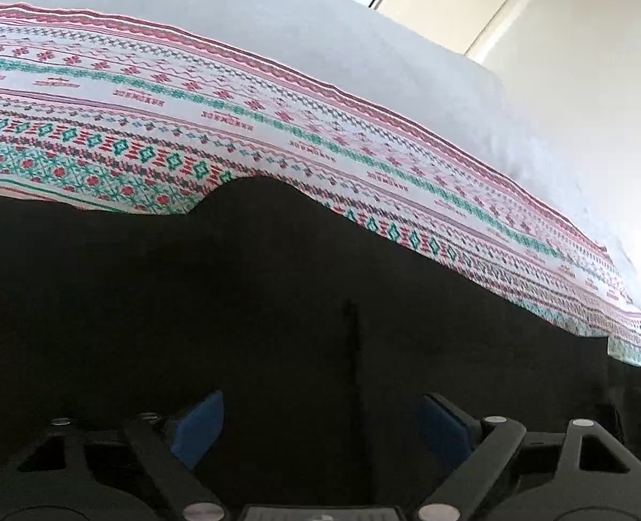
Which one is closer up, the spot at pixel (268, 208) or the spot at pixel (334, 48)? spot at pixel (268, 208)
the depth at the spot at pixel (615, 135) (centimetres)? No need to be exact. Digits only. 126
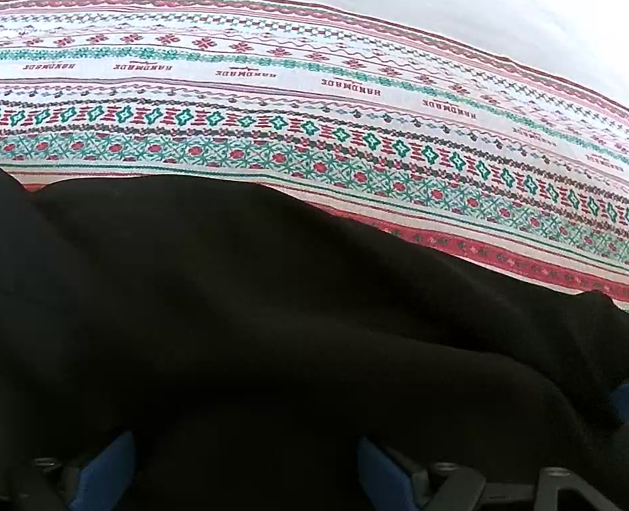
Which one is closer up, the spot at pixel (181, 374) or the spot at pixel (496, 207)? spot at pixel (181, 374)
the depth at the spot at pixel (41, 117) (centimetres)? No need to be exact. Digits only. 25
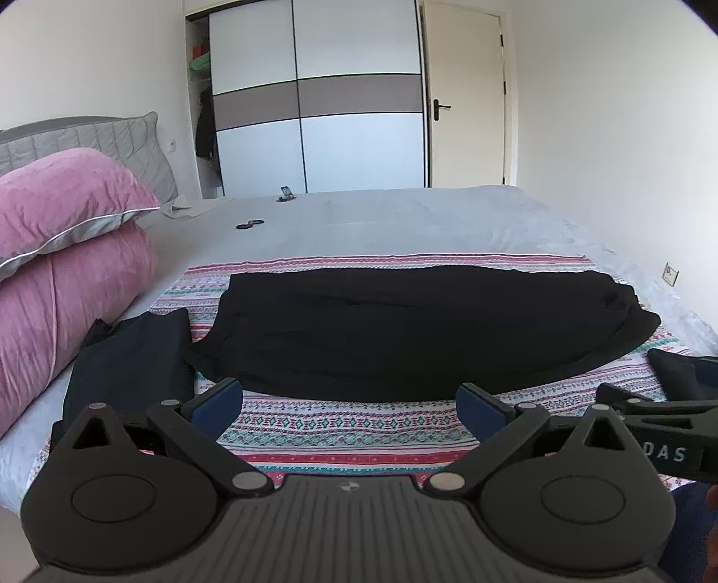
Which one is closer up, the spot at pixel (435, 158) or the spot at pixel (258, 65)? spot at pixel (258, 65)
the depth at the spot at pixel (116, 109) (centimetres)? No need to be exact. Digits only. 113
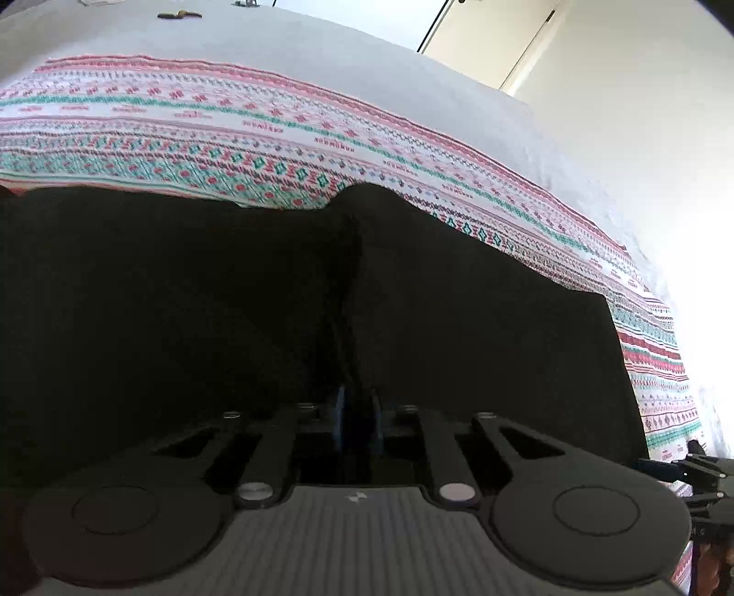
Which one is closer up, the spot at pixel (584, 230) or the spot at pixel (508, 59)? spot at pixel (584, 230)
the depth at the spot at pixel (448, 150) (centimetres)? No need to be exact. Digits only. 37
